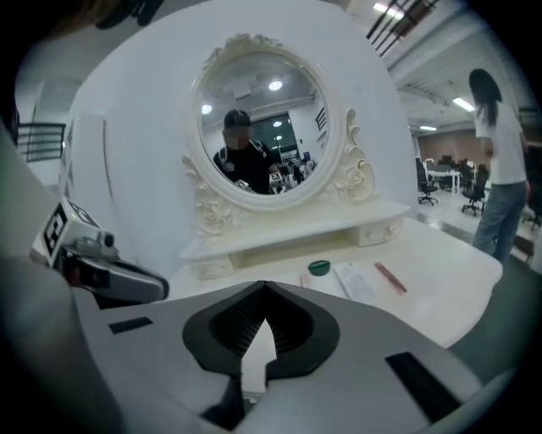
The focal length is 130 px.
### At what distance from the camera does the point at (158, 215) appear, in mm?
512 millimetres

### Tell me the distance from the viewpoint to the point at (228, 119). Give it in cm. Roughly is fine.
38 centimetres

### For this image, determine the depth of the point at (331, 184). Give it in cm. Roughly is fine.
39 centimetres

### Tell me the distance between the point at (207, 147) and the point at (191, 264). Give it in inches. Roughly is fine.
16 inches

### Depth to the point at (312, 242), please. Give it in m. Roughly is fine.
0.43 metres

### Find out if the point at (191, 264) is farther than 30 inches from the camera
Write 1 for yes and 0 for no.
0

